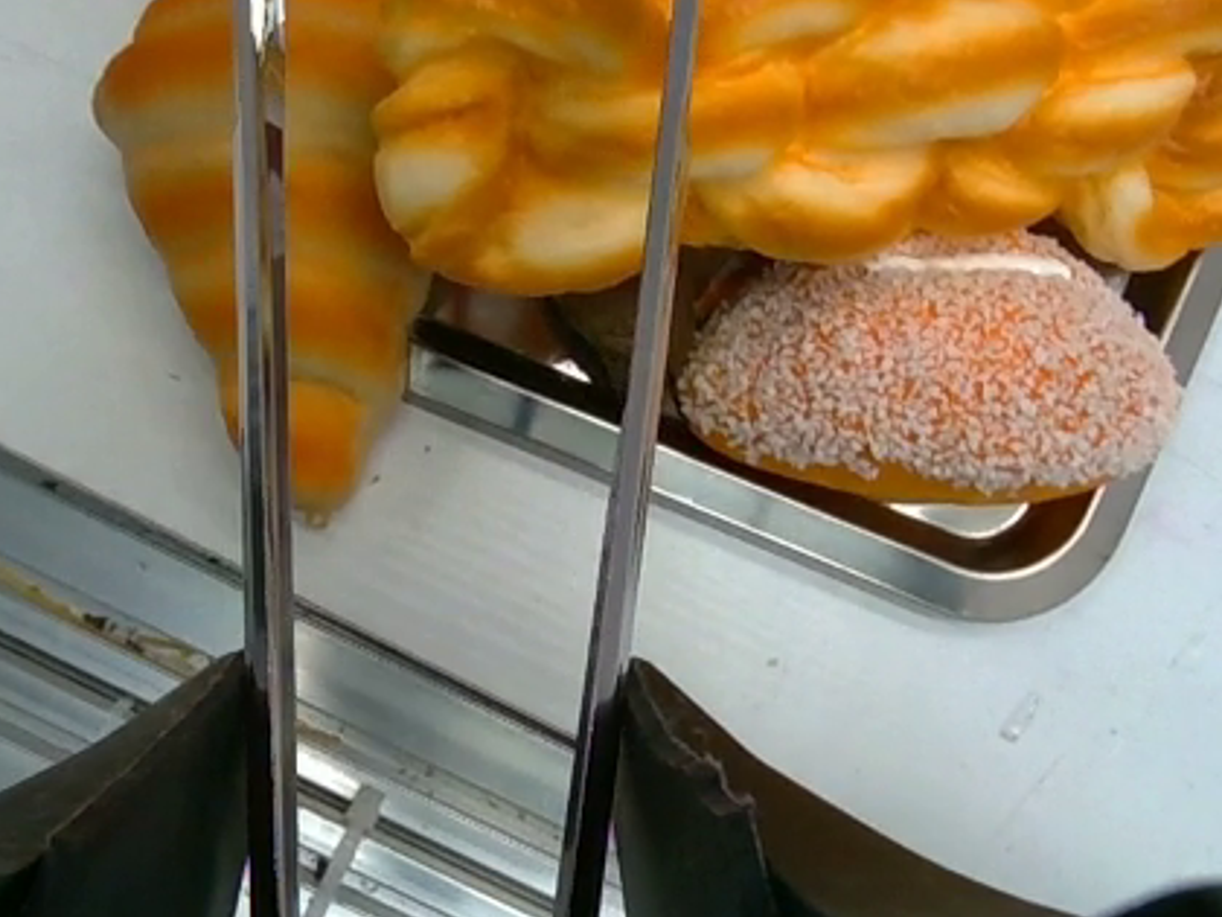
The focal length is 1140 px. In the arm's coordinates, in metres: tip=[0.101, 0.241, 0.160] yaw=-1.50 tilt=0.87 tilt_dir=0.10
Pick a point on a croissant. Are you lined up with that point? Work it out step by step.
Croissant: pixel (295, 196)
Where the gripper would land if it went straight down: (480, 614)
Gap right in the image ≈ -0.037 m
Gap up in the image ≈ 0.090 m
Image right, in the arm's axes = (cos(yaw), sin(yaw)) = (cos(-1.50), sin(-1.50)) = (0.071, -0.997)
Image up, in the arm's axes = (-sin(yaw), cos(yaw)) = (0.997, 0.071)
Move = gap right × image right + gap up × image up = -0.037 × (0.071, -0.997) + 0.090 × (0.997, 0.071) = (0.087, 0.043) m
New position = tip + move = (0.101, 0.241) + (0.087, 0.043) = (0.188, 0.284) m
Distance to move = √(0.087² + 0.043²) = 0.097 m
Lined up (within 0.02 m)? 0.097 ≥ 0.02, so no
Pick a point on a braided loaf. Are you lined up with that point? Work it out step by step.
Braided loaf: pixel (833, 94)
Where the gripper would land if it went straight down: (480, 614)
Gap right in the image ≈ 0.069 m
Gap up in the image ≈ 0.104 m
Image right, in the arm's axes = (cos(yaw), sin(yaw)) = (cos(-1.50), sin(-1.50)) = (0.071, -0.997)
Image up, in the arm's axes = (-sin(yaw), cos(yaw)) = (0.997, 0.071)
Move = gap right × image right + gap up × image up = 0.069 × (0.071, -0.997) + 0.104 × (0.997, 0.071) = (0.109, -0.061) m
New position = tip + move = (0.101, 0.241) + (0.109, -0.061) = (0.210, 0.180) m
Distance to move = √(0.109² + (-0.061)²) = 0.125 m
Lined up (within 0.02 m)? 0.125 ≥ 0.02, so no
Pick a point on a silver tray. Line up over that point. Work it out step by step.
Silver tray: pixel (920, 574)
Where the gripper would land if it went straight down: (480, 614)
Gap right in the image ≈ 0.113 m
Gap up in the image ≈ 0.012 m
Image right, in the arm's axes = (cos(yaw), sin(yaw)) = (cos(-1.50), sin(-1.50)) = (0.071, -0.997)
Image up, in the arm's axes = (-sin(yaw), cos(yaw)) = (0.997, 0.071)
Move = gap right × image right + gap up × image up = 0.113 × (0.071, -0.997) + 0.012 × (0.997, 0.071) = (0.020, -0.112) m
New position = tip + move = (0.101, 0.241) + (0.020, -0.112) = (0.121, 0.129) m
Distance to move = √(0.020² + (-0.112)²) = 0.114 m
Lined up to begin with (within 0.02 m)? 0.114 ≥ 0.02, so no
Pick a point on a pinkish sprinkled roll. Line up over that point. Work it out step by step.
Pinkish sprinkled roll: pixel (929, 371)
Where the gripper would land if it went straight down: (480, 614)
Gap right in the image ≈ 0.096 m
Gap up in the image ≈ 0.056 m
Image right, in the arm's axes = (cos(yaw), sin(yaw)) = (cos(-1.50), sin(-1.50)) = (0.071, -0.997)
Image up, in the arm's axes = (-sin(yaw), cos(yaw)) = (0.997, 0.071)
Move = gap right × image right + gap up × image up = 0.096 × (0.071, -0.997) + 0.056 × (0.997, 0.071) = (0.063, -0.092) m
New position = tip + move = (0.101, 0.241) + (0.063, -0.092) = (0.164, 0.149) m
Distance to move = √(0.063² + (-0.092)²) = 0.112 m
Lined up to begin with (within 0.02 m)? 0.112 ≥ 0.02, so no
